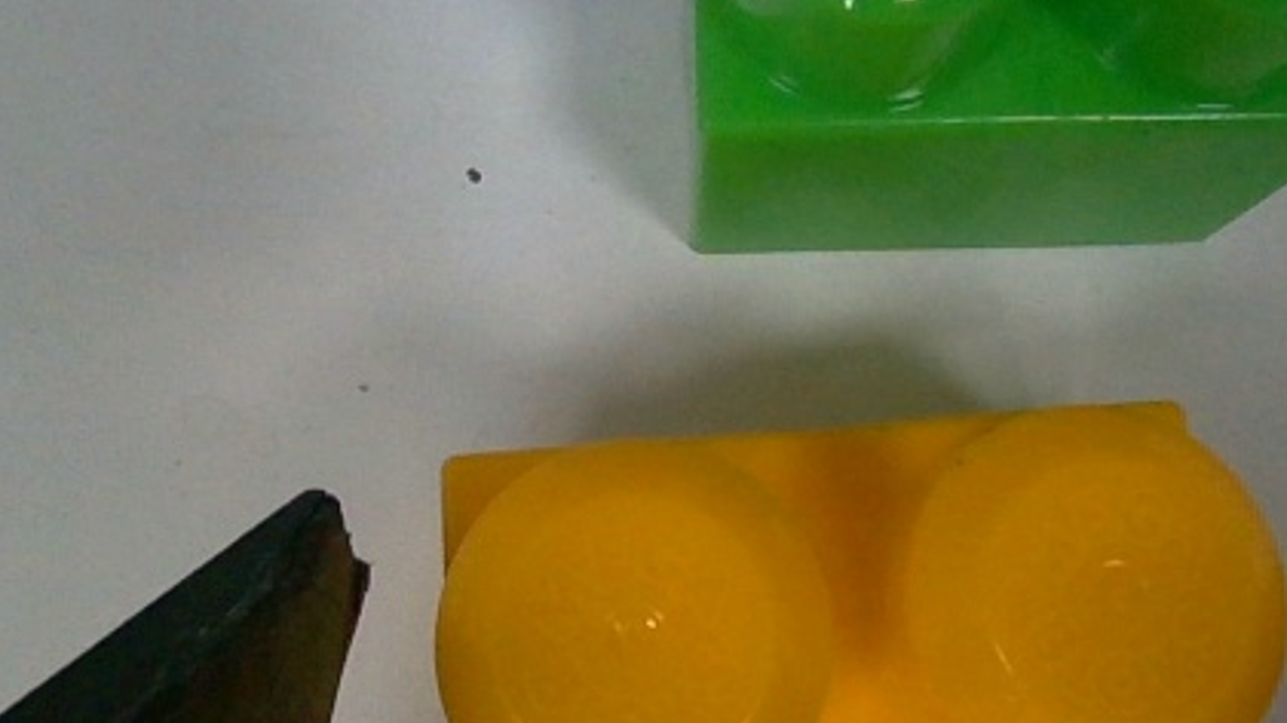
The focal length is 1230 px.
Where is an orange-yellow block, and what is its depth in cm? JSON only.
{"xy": [736, 632], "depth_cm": 7.5}
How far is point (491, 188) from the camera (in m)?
0.144
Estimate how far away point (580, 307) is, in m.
0.141
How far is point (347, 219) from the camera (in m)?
0.142
